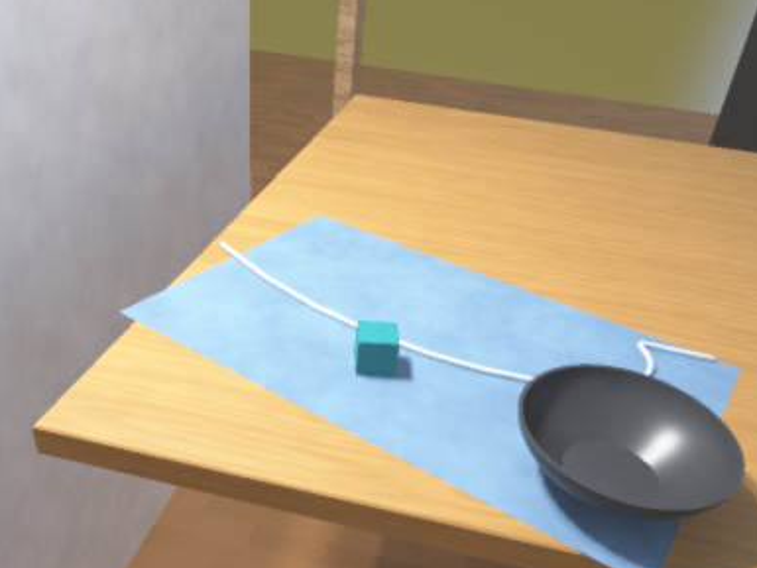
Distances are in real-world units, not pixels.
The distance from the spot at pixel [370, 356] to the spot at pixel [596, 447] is 20.0 centimetres.
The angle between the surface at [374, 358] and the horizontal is 90 degrees.
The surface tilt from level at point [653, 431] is 41 degrees.
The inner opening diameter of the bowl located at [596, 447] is 15.3 centimetres.
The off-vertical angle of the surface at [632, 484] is 90 degrees.
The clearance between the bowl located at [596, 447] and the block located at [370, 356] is 11.5 centimetres.
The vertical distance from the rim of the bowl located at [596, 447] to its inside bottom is 4.5 centimetres.
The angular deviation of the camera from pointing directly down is 61 degrees.
